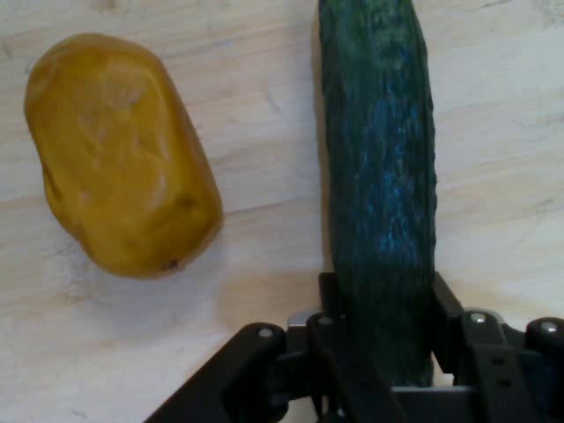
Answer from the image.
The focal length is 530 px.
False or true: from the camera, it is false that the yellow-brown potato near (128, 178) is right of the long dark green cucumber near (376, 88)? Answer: true
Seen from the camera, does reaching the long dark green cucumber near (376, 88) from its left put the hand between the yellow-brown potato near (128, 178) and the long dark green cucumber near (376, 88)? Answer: yes
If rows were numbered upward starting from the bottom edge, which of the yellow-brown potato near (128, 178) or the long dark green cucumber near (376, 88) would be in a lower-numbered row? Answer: the yellow-brown potato
